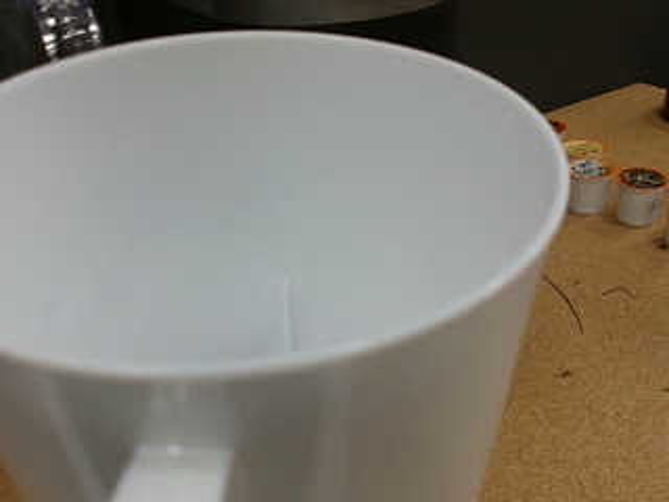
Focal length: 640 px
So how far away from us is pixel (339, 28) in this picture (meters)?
0.250 meters.
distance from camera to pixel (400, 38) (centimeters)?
25.9 centimeters.
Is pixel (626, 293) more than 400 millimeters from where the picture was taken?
Yes.
